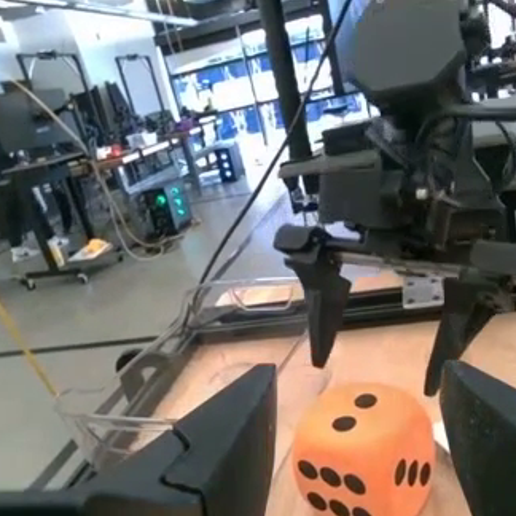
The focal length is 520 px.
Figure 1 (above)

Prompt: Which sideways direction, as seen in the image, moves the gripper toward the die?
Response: Right.

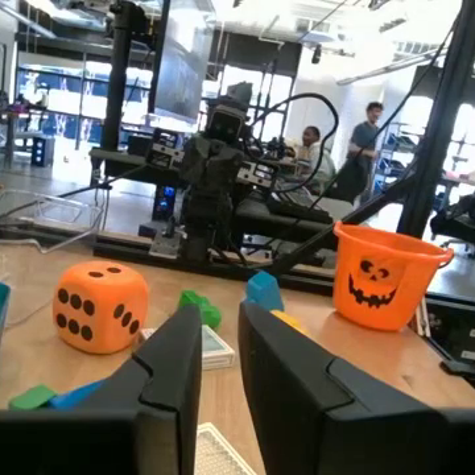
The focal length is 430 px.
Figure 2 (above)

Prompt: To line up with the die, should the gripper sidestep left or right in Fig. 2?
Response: Left.

